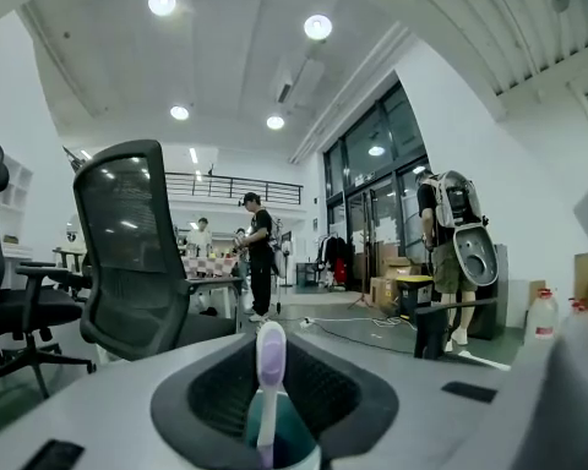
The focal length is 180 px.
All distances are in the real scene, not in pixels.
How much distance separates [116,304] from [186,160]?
8.18m

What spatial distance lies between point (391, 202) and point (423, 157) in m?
1.16

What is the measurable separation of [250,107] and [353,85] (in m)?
3.40

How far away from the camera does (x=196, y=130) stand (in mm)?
6019

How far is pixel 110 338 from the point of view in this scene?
1.180ft

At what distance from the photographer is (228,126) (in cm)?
623.7

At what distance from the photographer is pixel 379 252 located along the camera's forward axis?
13.671 feet

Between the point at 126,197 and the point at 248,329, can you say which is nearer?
the point at 126,197

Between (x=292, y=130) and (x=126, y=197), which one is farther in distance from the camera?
(x=292, y=130)

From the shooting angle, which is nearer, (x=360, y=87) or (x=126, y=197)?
(x=126, y=197)

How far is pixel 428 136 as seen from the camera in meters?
2.86

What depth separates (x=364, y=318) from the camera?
2324 mm

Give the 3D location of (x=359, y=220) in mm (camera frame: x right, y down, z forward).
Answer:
(1764, -384, 4915)

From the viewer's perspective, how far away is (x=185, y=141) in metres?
6.25

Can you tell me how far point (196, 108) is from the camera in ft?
16.86

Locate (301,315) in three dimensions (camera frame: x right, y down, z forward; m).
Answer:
(0.130, 1.144, 2.515)

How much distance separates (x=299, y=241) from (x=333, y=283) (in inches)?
112.65

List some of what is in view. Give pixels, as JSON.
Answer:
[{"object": "toothbrush", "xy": [268, 377]}]
